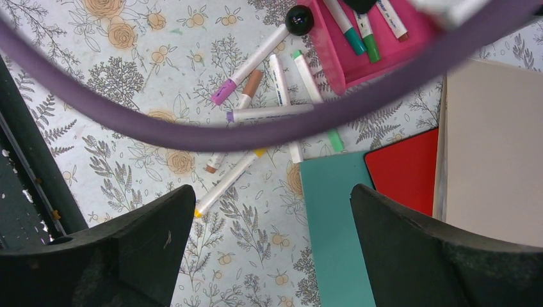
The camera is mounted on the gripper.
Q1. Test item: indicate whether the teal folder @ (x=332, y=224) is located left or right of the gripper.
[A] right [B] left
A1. A

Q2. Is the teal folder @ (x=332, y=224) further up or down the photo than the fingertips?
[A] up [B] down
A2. B

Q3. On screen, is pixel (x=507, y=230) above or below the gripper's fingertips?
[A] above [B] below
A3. B

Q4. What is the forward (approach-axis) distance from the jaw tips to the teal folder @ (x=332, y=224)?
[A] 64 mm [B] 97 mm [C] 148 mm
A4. A

